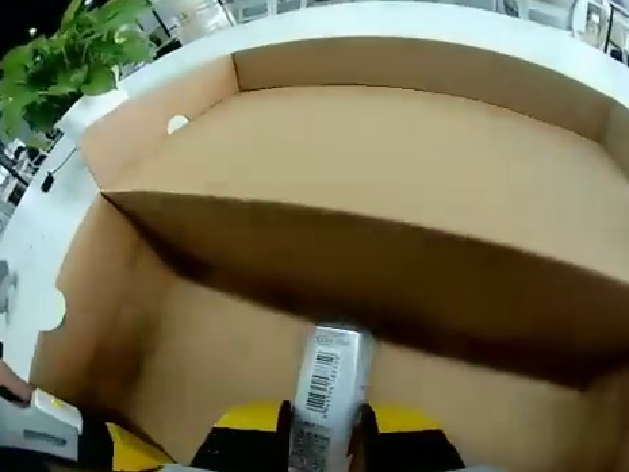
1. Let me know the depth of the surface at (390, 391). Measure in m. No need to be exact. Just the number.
0.12
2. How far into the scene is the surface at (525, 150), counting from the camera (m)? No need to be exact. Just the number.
0.10
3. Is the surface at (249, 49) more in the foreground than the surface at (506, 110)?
no
